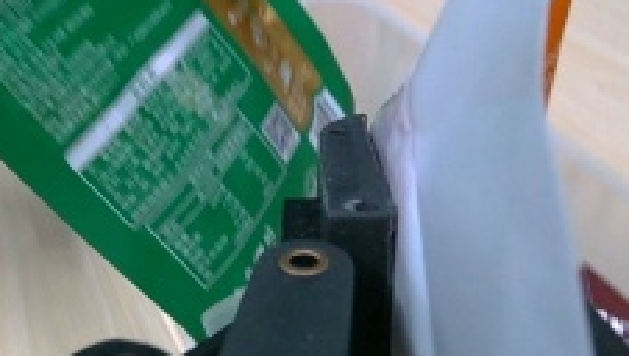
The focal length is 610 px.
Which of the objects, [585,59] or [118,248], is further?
[585,59]

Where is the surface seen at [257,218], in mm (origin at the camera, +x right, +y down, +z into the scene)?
(-24, 16, 254)

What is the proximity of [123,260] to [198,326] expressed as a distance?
4.2 cm

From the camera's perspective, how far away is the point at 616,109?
34.3 cm

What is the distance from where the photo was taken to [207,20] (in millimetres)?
243

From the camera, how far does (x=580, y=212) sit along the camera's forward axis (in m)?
0.22

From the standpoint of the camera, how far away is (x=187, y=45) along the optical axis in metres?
0.23

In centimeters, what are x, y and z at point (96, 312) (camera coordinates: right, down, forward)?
(-10.6, 6.5, 30.1)

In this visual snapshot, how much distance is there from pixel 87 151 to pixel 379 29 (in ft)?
0.49

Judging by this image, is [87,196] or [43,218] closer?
[87,196]

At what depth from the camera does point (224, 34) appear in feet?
0.82

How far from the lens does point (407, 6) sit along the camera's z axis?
434 mm

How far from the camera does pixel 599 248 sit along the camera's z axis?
216mm

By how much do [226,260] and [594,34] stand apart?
11.43 inches

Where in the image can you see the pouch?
(494,204)

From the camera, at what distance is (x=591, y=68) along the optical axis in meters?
0.37

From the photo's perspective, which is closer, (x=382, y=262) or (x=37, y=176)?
(x=382, y=262)
